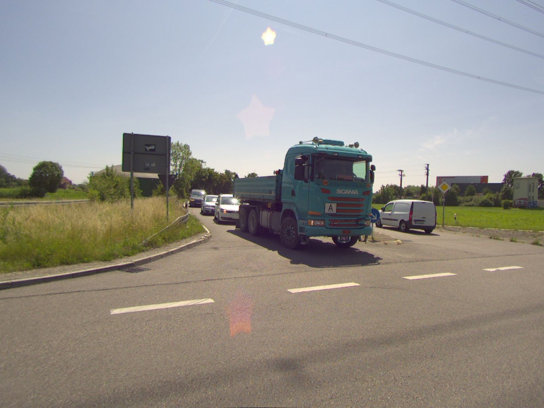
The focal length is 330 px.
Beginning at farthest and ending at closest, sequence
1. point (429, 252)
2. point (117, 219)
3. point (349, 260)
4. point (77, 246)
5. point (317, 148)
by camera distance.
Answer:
point (117, 219), point (429, 252), point (317, 148), point (349, 260), point (77, 246)

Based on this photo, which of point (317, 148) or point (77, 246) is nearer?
point (77, 246)

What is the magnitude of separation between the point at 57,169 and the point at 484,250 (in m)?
77.6

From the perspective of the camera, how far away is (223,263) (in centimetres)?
810

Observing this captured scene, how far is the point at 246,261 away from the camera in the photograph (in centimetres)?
854

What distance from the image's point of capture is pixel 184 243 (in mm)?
10211

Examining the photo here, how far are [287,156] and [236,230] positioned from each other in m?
4.87

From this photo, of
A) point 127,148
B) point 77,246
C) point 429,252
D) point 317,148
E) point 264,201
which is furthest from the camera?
point 127,148

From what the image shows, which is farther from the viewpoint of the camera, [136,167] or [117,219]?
[136,167]

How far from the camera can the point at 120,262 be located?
24.5 feet

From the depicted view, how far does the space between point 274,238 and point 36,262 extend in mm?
7658

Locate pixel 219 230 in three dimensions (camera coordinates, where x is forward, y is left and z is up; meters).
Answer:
(14.70, 2.34, -1.11)

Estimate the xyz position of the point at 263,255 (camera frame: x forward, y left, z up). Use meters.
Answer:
(9.46, 0.24, -1.39)

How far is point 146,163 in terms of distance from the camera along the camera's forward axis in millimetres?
14493

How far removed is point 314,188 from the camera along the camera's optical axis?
32.5 ft

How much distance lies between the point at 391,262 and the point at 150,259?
623 centimetres

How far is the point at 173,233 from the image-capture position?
11.3 m

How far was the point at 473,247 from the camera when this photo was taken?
1276 centimetres

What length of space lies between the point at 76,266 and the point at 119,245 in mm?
1971

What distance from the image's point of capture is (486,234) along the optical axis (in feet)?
58.9

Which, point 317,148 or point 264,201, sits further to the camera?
point 264,201

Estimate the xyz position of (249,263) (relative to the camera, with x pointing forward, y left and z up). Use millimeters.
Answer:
(8323, 577, -1422)

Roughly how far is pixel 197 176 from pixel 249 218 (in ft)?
217
